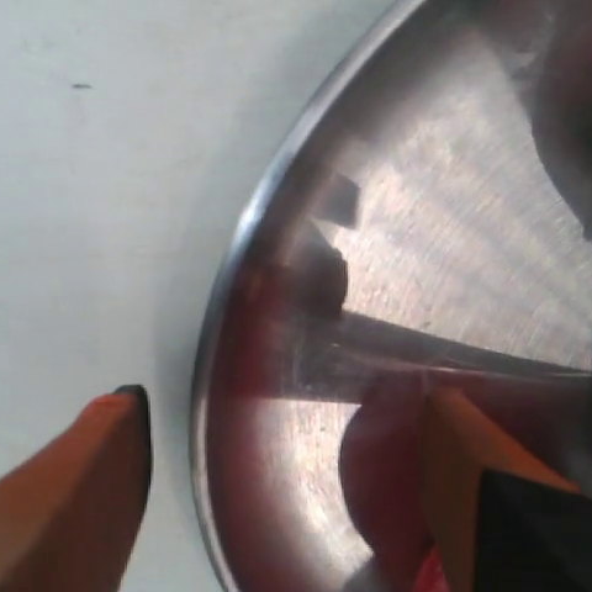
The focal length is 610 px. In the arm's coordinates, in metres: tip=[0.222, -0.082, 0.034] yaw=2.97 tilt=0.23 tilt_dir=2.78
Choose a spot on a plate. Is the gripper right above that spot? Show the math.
Plate: pixel (459, 222)
Going straight down, the gripper lands at: (254, 333)
Error right in the picture ≈ 0.057 m
Error up in the picture ≈ 0.025 m
Picture right, in the arm's axes = (cos(yaw), sin(yaw)) = (cos(2.97), sin(2.97)) = (-0.985, 0.171)
Picture up, in the arm's axes = (-sin(yaw), cos(yaw)) = (-0.171, -0.985)
Move = error right * picture right + error up * picture up = 0.057 * (-0.985, 0.171) + 0.025 * (-0.171, -0.985) = (-0.060, -0.015) m
Goal = tip + move = (0.222, -0.082) + (-0.060, -0.015) = (0.162, -0.097) m
Distance to move = sqrt((-0.060)^2 + (-0.015)^2) = 0.062 m
Lined up (within 0.02 m)? 0.062 >= 0.02, so no
